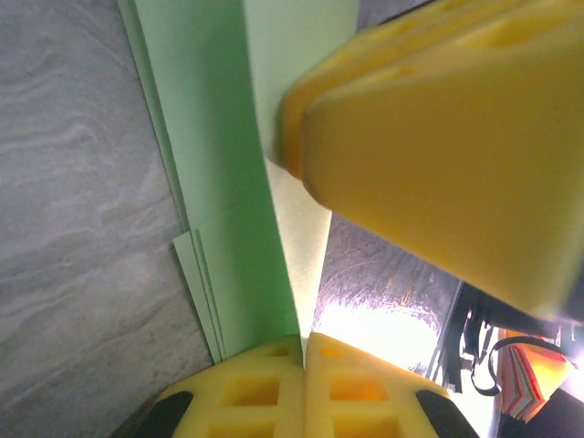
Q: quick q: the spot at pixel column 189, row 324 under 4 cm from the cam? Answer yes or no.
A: No
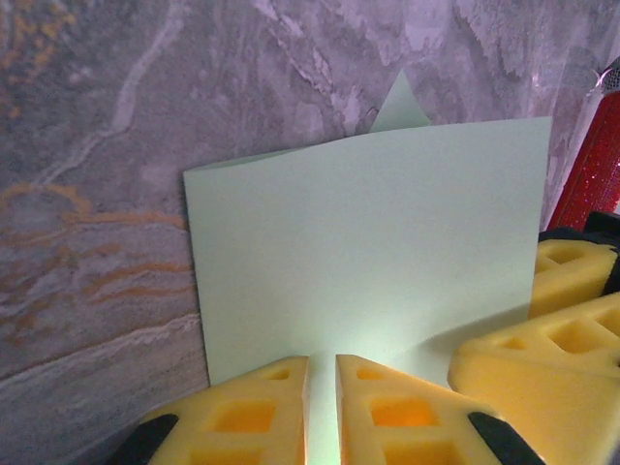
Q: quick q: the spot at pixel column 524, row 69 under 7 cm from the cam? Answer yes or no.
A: No
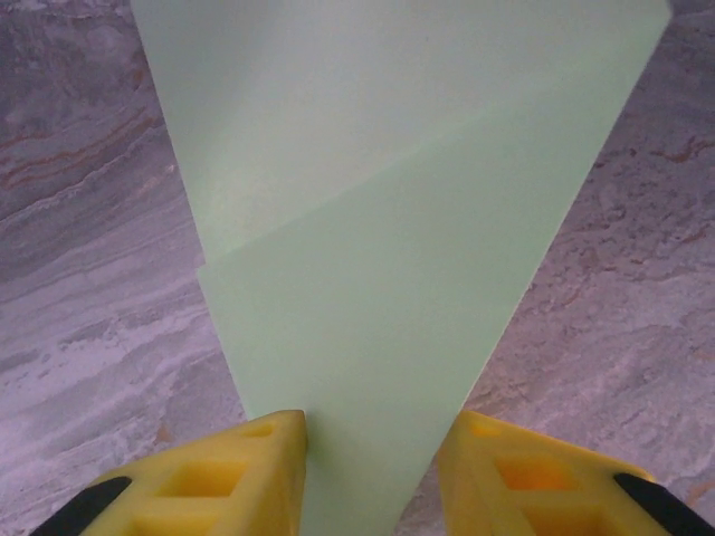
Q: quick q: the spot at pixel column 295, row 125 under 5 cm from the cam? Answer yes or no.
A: No
